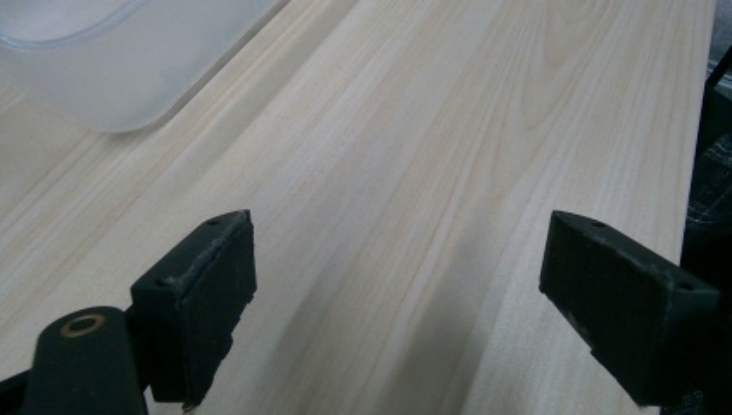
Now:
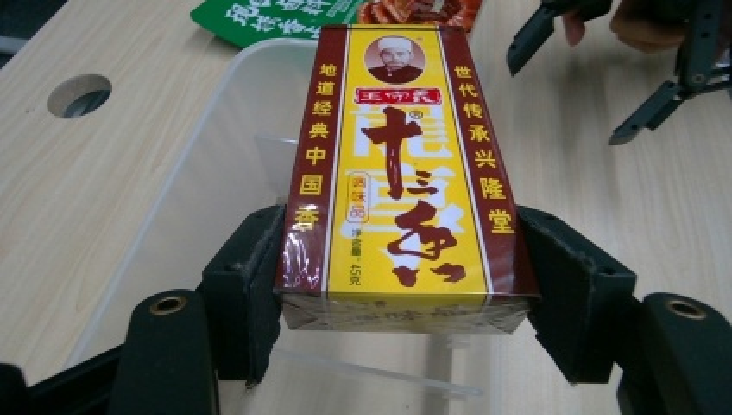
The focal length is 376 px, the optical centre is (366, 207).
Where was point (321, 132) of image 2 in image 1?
out of view
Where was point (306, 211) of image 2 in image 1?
moved
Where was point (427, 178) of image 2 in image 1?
out of view
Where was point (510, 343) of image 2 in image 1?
[348, 22]
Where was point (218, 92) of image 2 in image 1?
out of view
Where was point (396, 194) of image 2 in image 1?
out of view
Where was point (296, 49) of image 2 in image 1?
out of view
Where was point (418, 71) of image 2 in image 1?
out of view
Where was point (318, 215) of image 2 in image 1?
out of view
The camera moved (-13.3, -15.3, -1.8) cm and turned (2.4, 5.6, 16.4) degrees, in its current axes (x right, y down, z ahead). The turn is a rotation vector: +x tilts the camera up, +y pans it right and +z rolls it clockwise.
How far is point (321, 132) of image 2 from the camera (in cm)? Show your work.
In image 1: out of view, so can't triangulate
Depth by eye ≈ 9.8 cm
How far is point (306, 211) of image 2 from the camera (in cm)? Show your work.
In image 1: it moved, so can't triangulate
Depth by eye ≈ 8.3 cm
